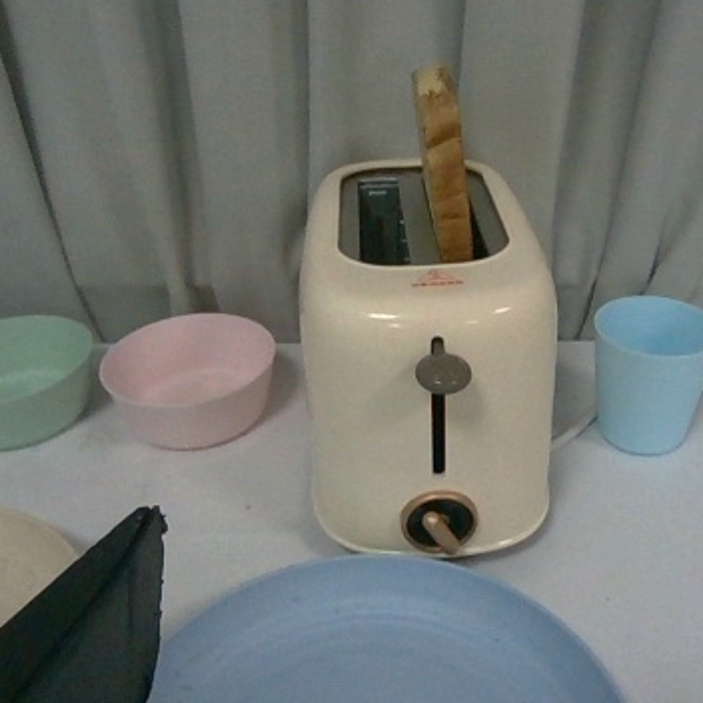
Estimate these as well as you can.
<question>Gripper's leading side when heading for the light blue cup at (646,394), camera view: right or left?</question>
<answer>right</answer>
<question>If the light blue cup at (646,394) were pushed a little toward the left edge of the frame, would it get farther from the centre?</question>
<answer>no</answer>
